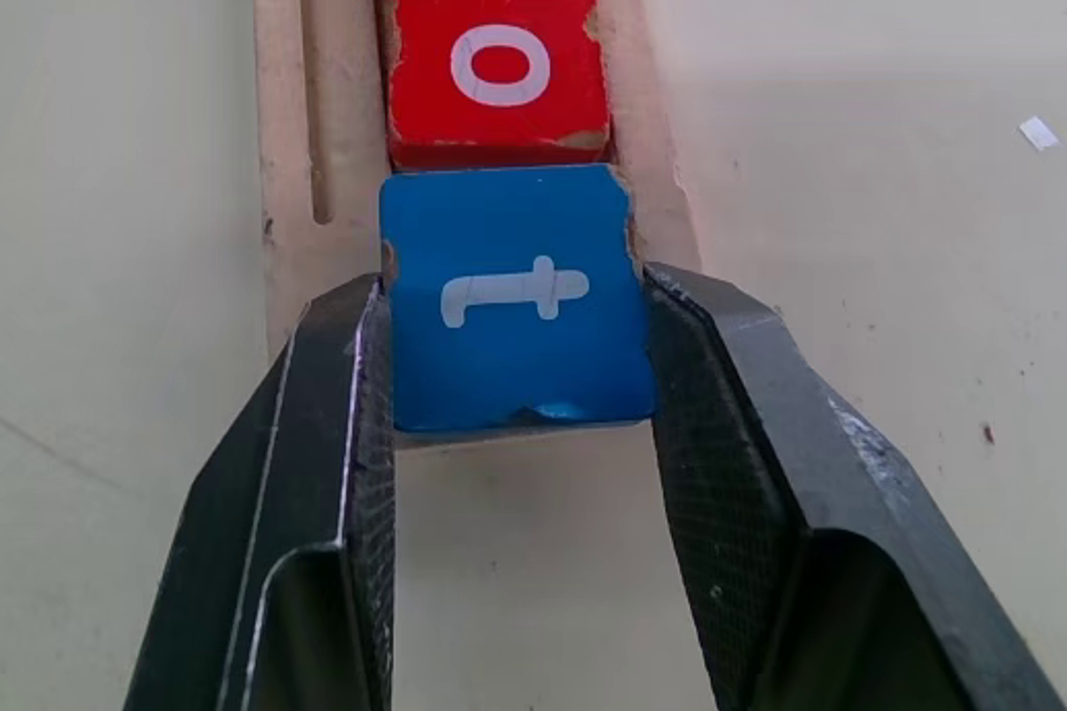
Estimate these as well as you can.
| d(the blue block at <507, 266>, the red block at <495, 54>) | 33 mm |
| the blue block at <507, 266> breadth | 30 mm |
| the red block at <495, 54> camera depth | 114 mm |
